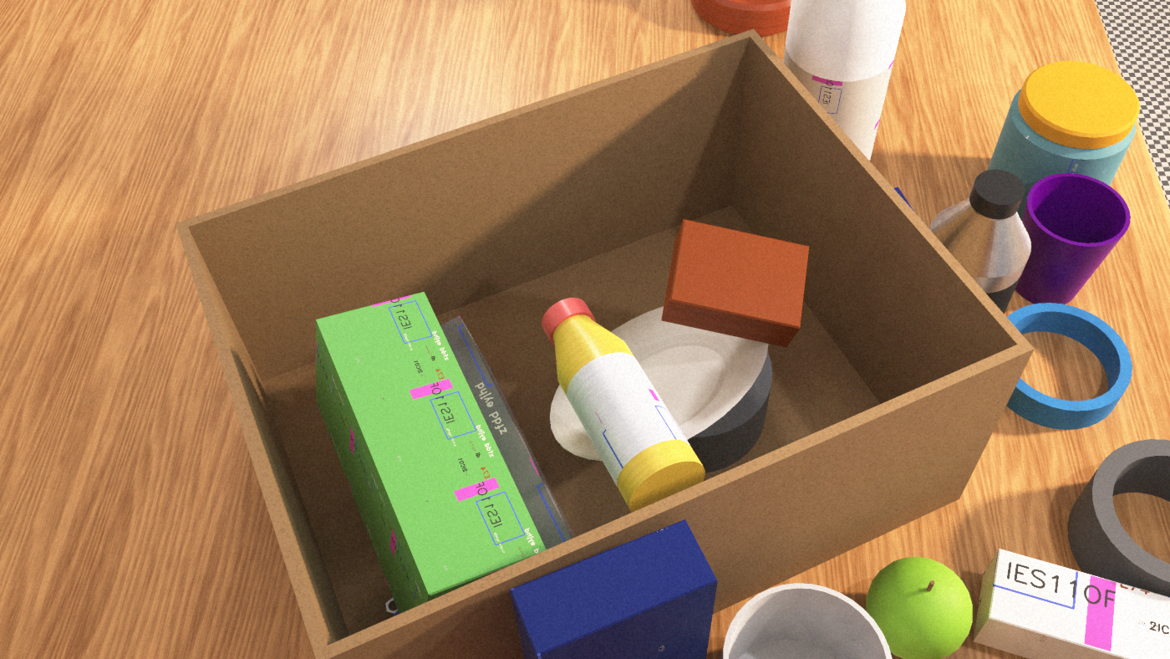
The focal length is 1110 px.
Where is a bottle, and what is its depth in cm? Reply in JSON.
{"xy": [619, 408], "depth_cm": 60.4}
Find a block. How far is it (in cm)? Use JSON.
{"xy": [736, 283], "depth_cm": 64.8}
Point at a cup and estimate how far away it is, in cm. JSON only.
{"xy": [1070, 219], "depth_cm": 81.8}
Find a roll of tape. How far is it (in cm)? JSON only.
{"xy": [1091, 339], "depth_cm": 79.4}
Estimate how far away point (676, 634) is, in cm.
55.8
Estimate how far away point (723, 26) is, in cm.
101.7
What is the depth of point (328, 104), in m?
0.984
